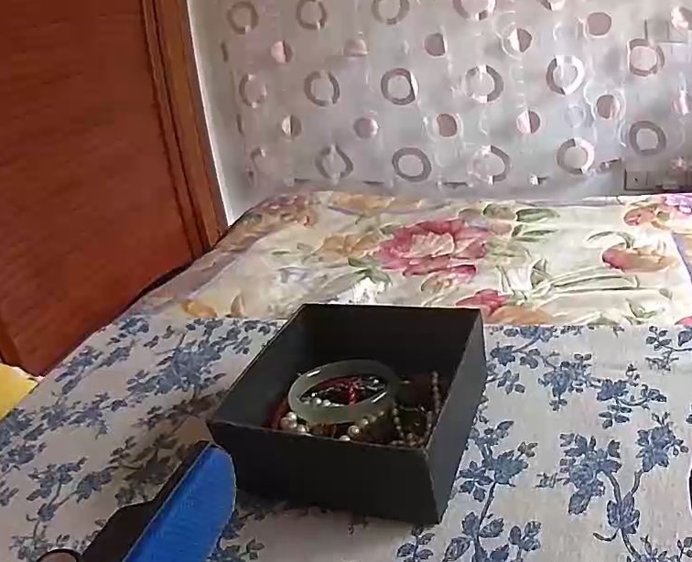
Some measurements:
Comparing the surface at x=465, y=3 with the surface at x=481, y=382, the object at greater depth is the surface at x=465, y=3.
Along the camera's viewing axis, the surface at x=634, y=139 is 1.9 meters out.
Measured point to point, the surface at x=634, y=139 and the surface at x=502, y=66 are 0.6 meters apart.
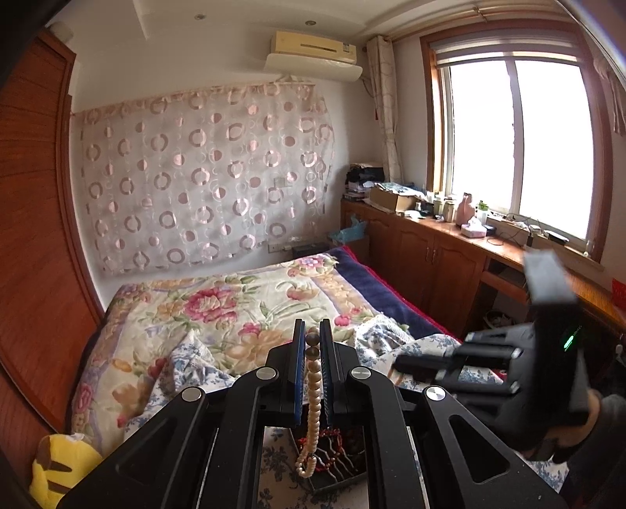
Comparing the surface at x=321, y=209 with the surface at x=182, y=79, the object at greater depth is the surface at x=321, y=209.
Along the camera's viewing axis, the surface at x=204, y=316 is 1.0 meters out.
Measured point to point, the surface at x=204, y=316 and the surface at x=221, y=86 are 1.8 meters apart.
